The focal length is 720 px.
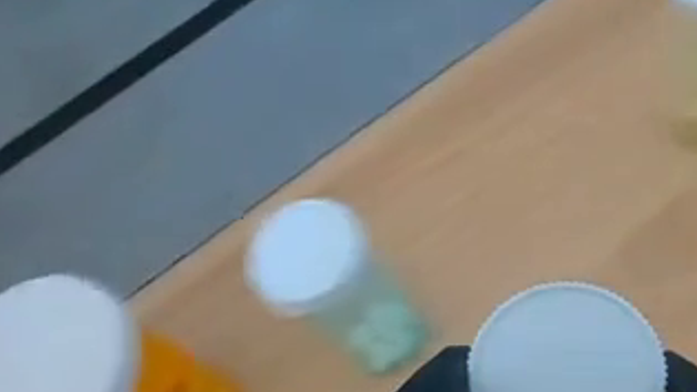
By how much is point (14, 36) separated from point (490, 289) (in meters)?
2.090

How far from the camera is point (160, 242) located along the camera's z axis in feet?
5.046

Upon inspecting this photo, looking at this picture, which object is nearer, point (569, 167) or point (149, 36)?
point (569, 167)

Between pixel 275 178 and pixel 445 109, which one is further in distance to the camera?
pixel 275 178

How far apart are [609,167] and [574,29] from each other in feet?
0.194

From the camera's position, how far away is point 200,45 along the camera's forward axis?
1822mm

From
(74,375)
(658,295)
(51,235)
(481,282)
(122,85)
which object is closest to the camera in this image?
(74,375)

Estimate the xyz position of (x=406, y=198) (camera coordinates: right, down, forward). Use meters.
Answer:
(0.020, 0.001, 0.238)

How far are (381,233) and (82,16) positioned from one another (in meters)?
1.958

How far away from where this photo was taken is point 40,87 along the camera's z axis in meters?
1.924

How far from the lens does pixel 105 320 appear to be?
171mm

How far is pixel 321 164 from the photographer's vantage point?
10.12 inches

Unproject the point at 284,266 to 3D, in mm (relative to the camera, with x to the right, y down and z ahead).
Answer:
(-14, 16, 167)

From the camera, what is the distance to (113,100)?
181.7 cm

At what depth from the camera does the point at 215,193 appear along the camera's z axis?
1559 millimetres

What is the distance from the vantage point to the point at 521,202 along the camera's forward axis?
0.223 m

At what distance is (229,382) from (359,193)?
73mm
